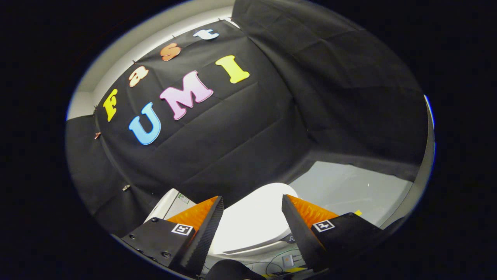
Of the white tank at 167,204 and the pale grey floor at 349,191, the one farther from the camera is the pale grey floor.
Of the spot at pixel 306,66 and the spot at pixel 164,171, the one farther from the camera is the spot at pixel 164,171.
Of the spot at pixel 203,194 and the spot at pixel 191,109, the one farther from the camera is the spot at pixel 203,194.
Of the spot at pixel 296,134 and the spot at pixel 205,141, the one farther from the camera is the spot at pixel 296,134.
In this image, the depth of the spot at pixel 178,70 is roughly 76.9 centimeters.
